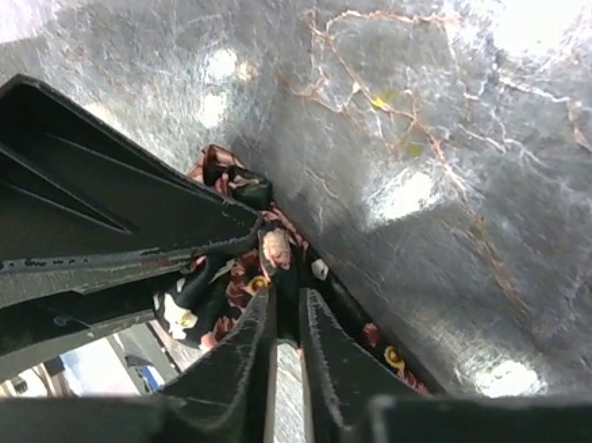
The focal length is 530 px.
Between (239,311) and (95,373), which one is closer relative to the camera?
(239,311)

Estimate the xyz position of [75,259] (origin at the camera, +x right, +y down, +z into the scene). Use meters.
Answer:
(-0.055, 0.010, 0.130)

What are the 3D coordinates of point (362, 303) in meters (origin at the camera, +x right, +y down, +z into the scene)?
(0.019, 0.023, 0.148)

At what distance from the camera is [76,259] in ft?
0.43

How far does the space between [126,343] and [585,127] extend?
36.7 centimetres

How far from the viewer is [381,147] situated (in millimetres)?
119

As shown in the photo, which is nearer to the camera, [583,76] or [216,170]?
[583,76]

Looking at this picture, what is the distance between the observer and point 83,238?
0.14 meters

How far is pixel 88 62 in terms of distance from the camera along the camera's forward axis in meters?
0.24

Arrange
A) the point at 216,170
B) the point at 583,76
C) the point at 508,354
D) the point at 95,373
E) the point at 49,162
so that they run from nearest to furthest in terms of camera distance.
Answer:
the point at 583,76
the point at 508,354
the point at 49,162
the point at 216,170
the point at 95,373

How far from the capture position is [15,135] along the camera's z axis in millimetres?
148

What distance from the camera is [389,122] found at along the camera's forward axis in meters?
0.12

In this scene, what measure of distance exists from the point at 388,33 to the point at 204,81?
0.08m

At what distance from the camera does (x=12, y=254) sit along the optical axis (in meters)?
0.13

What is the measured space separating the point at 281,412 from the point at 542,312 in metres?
0.15

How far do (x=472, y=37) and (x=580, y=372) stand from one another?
67 mm

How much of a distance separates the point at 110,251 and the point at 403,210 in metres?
0.07

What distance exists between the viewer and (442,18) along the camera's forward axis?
0.10 metres

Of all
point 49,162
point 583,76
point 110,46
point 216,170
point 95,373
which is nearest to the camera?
point 583,76

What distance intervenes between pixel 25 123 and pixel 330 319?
10.5 centimetres

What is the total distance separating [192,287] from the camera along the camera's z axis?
146 millimetres

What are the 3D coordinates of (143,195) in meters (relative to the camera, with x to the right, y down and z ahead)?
(-0.043, -0.007, 0.149)

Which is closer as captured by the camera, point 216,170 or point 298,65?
point 298,65
